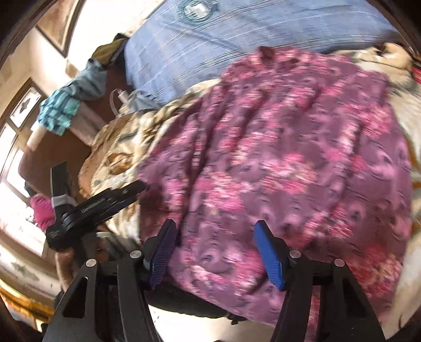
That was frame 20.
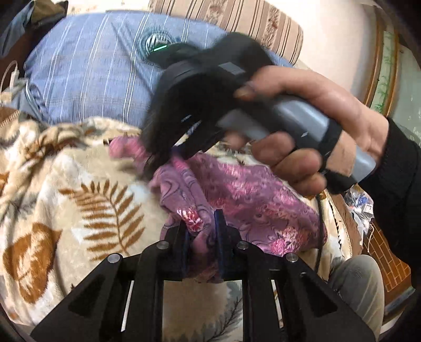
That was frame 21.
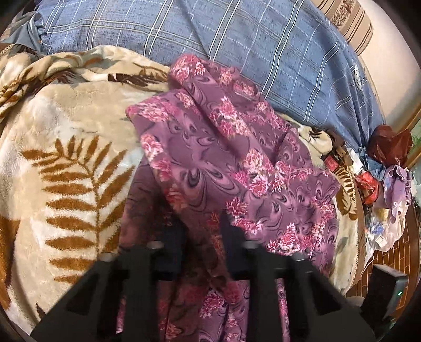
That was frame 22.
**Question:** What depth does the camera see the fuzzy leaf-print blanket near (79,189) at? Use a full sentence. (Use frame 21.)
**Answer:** The range from the camera to the fuzzy leaf-print blanket near (79,189) is 8.4 inches.

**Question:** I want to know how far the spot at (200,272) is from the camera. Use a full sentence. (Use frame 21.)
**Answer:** Measured from the camera, the spot at (200,272) is 3.7 inches away.

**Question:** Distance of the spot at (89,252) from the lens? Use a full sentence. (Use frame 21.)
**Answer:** From where the picture was taken, the spot at (89,252) is about 6.0 inches away.

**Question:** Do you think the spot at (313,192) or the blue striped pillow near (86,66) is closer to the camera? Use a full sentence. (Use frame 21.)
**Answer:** Of the spot at (313,192) and the blue striped pillow near (86,66), the shallower in depth is the spot at (313,192).

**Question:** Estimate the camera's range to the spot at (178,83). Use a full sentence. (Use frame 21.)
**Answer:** The distance from the camera to the spot at (178,83) is 3.1 inches.

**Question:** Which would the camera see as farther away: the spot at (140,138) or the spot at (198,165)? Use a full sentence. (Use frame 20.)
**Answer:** Of the pair the spot at (140,138) and the spot at (198,165), the one farther out is the spot at (140,138).

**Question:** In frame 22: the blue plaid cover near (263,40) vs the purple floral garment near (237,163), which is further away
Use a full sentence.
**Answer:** Of the blue plaid cover near (263,40) and the purple floral garment near (237,163), the one with the larger depth is the blue plaid cover.

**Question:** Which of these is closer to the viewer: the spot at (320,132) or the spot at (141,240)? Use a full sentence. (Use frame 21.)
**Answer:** Between the spot at (320,132) and the spot at (141,240), the one closer to the camera is the spot at (320,132).

